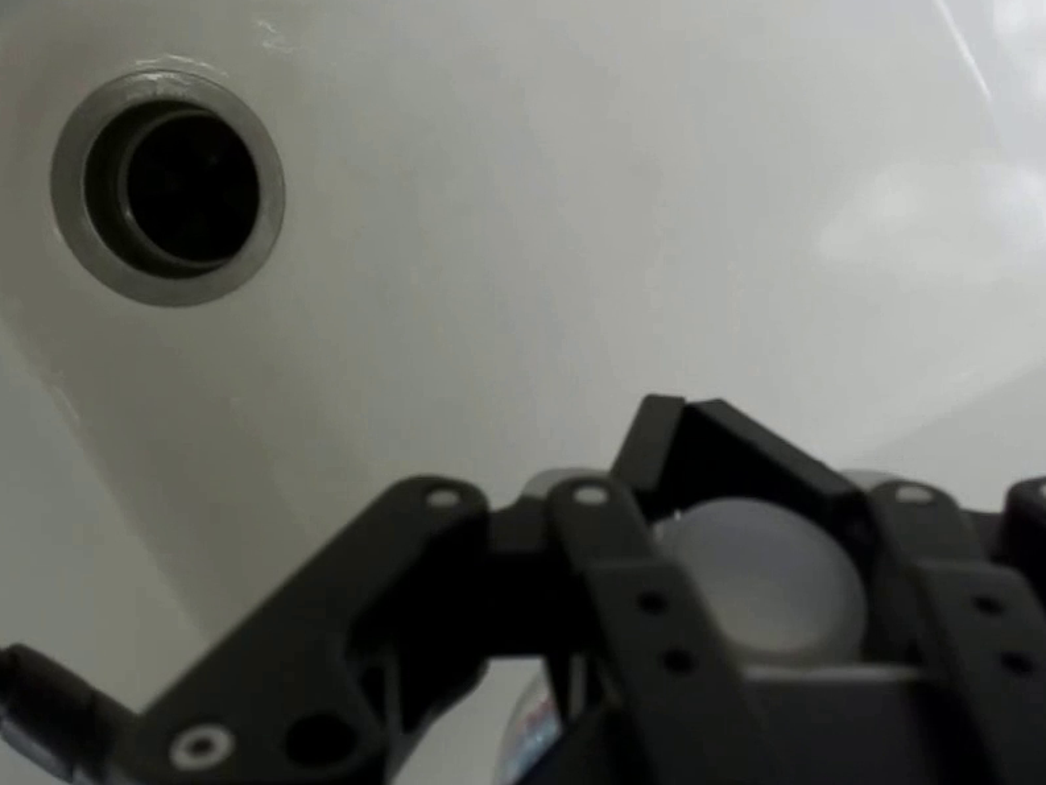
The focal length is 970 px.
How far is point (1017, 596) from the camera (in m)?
0.095
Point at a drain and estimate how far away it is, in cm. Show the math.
Pixel: (169, 170)
Edges: (167, 70), (167, 305)
Apparent span = 305 - 70 = 235 px
Physical span ≈ 11.3 cm
Depth = focal length · physical span / apparent span = 970 · 11.3 / 235 = 46.6 cm
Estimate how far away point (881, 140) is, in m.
0.447
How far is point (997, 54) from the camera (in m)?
0.433
